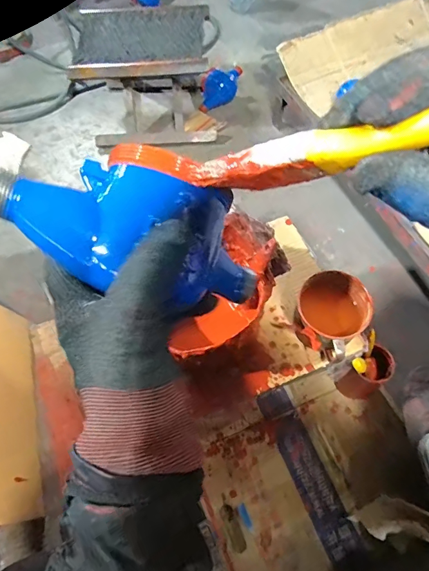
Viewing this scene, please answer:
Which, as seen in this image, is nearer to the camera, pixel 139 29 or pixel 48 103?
pixel 139 29

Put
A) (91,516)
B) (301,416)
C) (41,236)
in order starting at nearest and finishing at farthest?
(91,516), (41,236), (301,416)

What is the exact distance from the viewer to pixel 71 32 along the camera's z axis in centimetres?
122.0

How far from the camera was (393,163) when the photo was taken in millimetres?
161

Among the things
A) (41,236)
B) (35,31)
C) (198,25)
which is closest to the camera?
(41,236)

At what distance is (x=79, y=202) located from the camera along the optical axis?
0.213m

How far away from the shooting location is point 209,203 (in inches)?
8.82

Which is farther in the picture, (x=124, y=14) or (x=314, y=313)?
(x=124, y=14)

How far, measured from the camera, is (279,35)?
1365 millimetres

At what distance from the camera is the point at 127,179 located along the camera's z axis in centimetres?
21.5

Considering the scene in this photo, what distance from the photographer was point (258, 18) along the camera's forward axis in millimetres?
1401

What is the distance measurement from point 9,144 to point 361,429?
3.830 feet

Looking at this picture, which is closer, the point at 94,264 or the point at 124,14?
the point at 94,264

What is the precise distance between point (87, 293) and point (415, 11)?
4.358ft

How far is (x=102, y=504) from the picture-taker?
7.30 inches

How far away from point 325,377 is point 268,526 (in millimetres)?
283

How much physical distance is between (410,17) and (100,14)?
0.847 meters

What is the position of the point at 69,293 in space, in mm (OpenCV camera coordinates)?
(-81, 4, 221)

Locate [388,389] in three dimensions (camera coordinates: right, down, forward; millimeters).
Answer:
(334, 200, 765)

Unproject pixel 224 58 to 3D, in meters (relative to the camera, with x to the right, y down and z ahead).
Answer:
(0.034, -0.767, 1.345)

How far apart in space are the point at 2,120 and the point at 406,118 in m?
1.348

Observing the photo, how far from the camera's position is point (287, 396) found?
76.5cm

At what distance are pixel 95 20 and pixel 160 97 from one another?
0.940 ft
